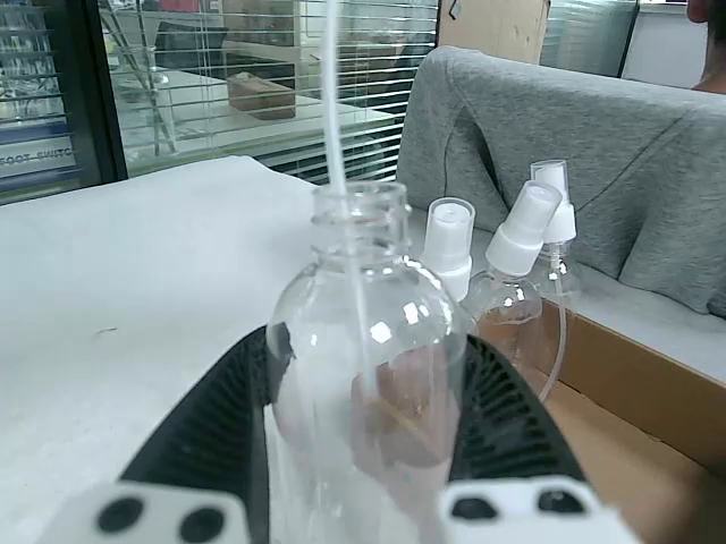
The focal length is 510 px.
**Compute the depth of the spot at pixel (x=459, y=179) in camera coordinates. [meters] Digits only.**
0.467

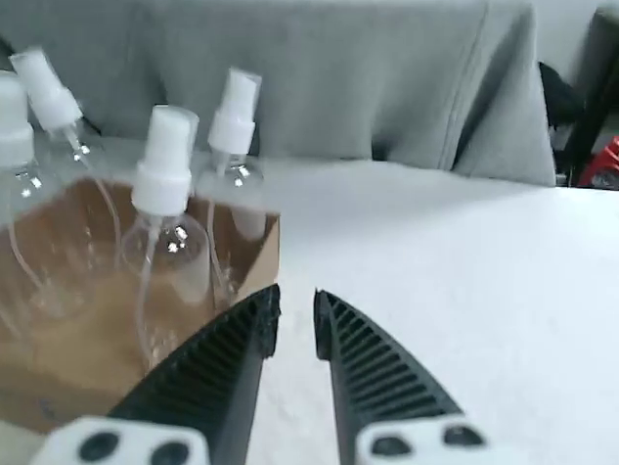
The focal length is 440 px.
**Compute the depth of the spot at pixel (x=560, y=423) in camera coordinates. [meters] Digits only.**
0.239

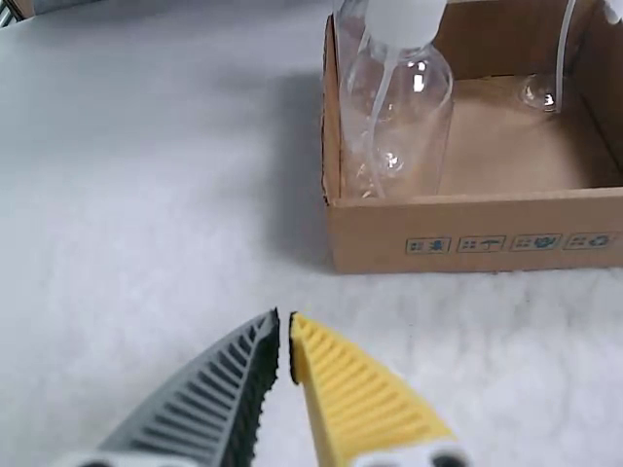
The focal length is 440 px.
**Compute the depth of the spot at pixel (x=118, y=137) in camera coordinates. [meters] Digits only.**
0.336

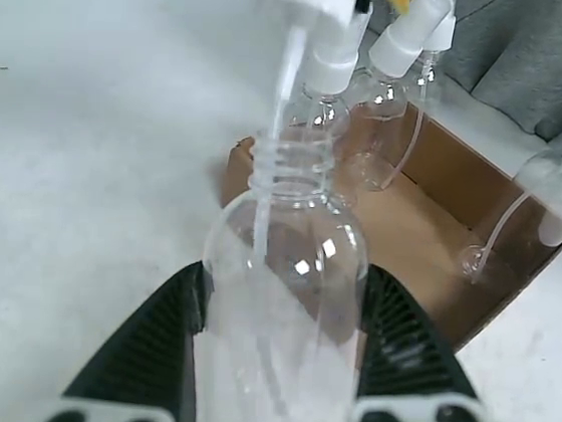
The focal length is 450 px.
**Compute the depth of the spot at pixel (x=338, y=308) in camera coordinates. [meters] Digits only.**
0.131

